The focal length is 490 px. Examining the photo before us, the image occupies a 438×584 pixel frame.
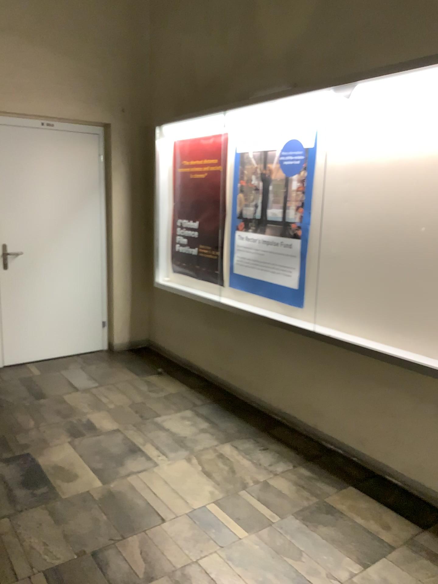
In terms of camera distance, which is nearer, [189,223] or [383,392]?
[383,392]

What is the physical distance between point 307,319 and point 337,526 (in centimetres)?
122

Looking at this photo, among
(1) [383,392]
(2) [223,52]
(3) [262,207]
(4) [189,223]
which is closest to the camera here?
(1) [383,392]

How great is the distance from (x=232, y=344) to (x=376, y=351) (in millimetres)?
1397

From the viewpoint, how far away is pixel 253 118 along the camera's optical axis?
3344mm

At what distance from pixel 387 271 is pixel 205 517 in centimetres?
157

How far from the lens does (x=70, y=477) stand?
274 cm

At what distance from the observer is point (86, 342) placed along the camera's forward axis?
4906 millimetres

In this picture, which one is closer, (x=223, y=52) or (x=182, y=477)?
(x=182, y=477)

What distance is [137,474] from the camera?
277cm

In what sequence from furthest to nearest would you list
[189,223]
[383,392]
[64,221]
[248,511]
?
[64,221]
[189,223]
[383,392]
[248,511]

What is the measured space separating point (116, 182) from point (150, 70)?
1087 mm

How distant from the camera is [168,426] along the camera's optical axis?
11.0 feet

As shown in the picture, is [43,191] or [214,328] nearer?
[214,328]

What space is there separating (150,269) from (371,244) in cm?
270

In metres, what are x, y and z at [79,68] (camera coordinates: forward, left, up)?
(4.33, 1.22, 1.92)

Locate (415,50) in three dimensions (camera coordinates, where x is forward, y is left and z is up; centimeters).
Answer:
(245, -99, 118)

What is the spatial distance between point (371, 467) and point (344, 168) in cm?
172

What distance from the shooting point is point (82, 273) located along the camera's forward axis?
4.77 m

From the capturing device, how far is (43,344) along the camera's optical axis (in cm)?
466

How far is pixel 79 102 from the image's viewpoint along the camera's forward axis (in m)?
4.39

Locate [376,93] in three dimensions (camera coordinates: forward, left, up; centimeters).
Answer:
(254, -82, 100)

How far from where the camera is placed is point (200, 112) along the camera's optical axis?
4.02 m
